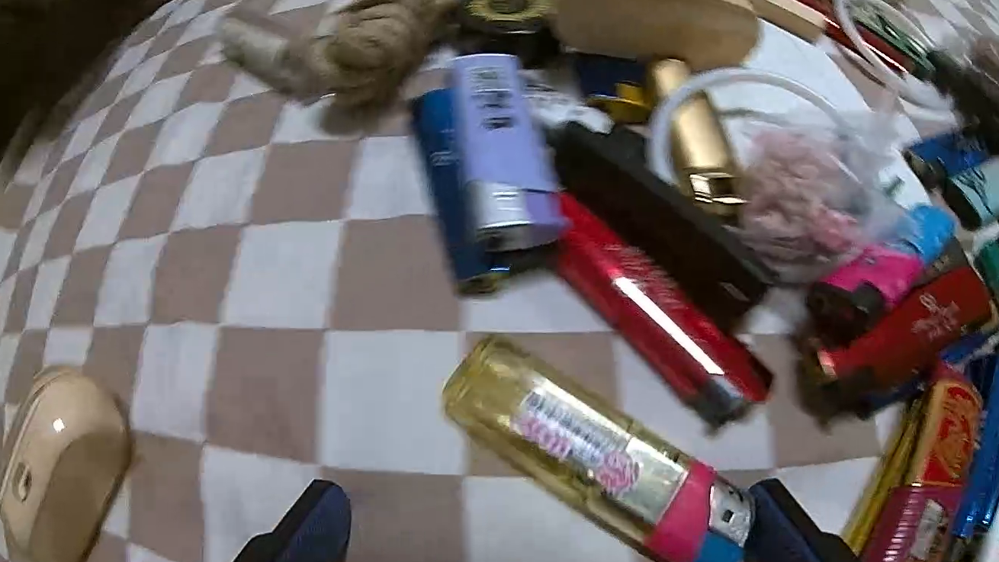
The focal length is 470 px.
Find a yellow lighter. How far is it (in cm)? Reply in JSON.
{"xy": [592, 438], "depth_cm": 10.1}
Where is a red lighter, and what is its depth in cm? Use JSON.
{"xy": [653, 309], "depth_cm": 11.3}
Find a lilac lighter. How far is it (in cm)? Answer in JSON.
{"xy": [501, 149], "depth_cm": 11.9}
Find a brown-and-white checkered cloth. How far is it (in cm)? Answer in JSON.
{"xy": [280, 255], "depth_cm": 12.8}
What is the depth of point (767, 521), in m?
0.091
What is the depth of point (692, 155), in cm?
13.1
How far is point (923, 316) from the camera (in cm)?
9.9
